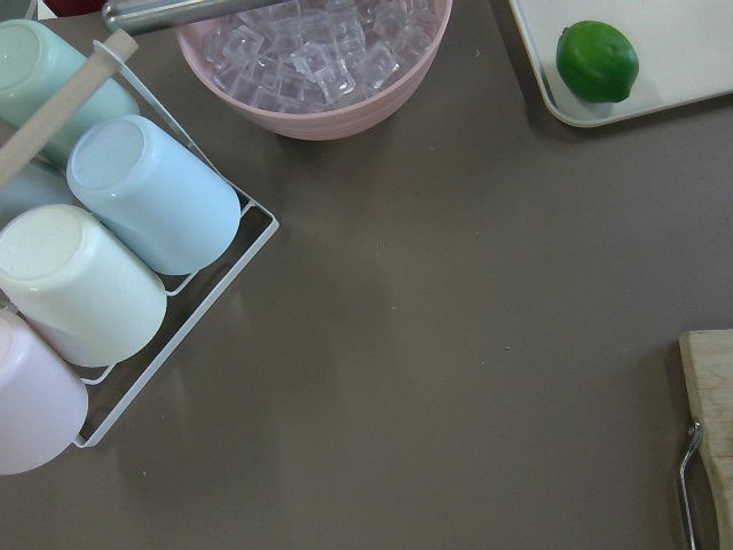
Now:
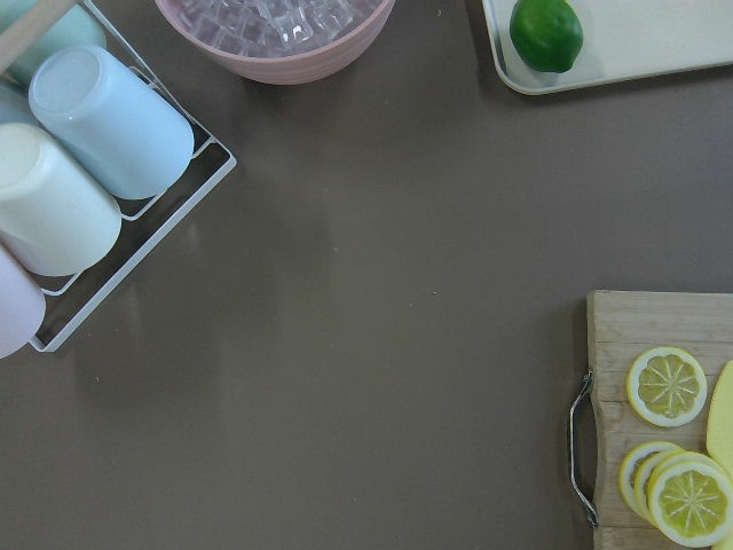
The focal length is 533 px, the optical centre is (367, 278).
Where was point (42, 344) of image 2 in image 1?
[84, 439]
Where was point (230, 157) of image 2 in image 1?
[273, 220]
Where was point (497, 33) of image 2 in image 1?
[542, 67]
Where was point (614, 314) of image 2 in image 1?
[714, 357]
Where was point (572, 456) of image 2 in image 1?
[688, 524]
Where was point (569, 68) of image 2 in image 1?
[626, 96]
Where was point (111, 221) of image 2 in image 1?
[157, 301]
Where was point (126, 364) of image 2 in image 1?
[175, 454]
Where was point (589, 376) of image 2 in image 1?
[696, 429]
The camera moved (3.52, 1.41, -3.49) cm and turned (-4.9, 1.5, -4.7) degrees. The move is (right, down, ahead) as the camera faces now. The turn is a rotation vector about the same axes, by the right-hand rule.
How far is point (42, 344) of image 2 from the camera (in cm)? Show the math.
Same point in image 1: (84, 439)
Lens distortion: small
Corrected for the turn = (84, 439) rotated by (4.9, -1.5, 4.7) degrees = (61, 368)
Parallax in y = 368 - 344 = 24 px
Pixels from centre = 368 - 278 = 90 px
Depth = (focal length * move down - pixels from centre * move ahead) / parallax = (533 * 1.41 - 90 * (-3.49)) / 24 = (751.53 - (-314.1)) / 24 = 1065.63 / 24 = 44.4 cm
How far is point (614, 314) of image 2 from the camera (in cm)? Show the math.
Same point in image 1: (714, 357)
Lens distortion: small
Corrected for the turn = (714, 357) rotated by (4.9, -1.5, 4.7) degrees = (685, 337)
Parallax in x = 685 - 614 = 71 px
Pixels from centre = 685 - 367 = 318 px
Depth = (focal length * move right - pixels from centre * move ahead) / parallax = (533 * 3.52 - 318 * (-3.49)) / 71 = (1876.16 - (-1109.82)) / 71 = 2985.98 / 71 = 42.1 cm
